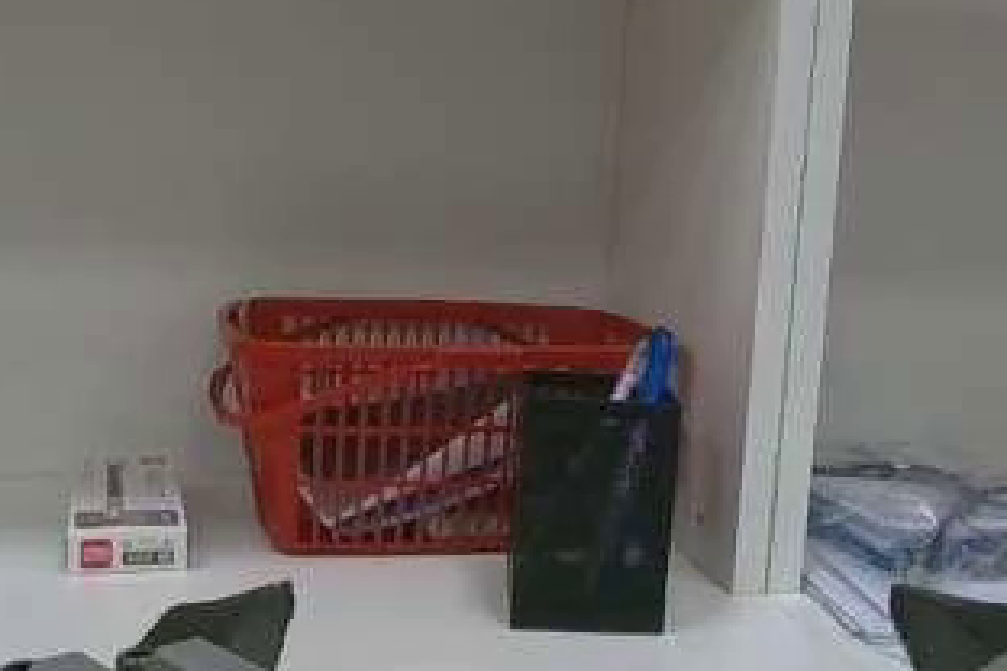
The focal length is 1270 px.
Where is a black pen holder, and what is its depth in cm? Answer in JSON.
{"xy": [595, 488], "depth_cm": 57.0}
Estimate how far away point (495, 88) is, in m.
0.812
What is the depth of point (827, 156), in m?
0.617
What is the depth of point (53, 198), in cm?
75.5
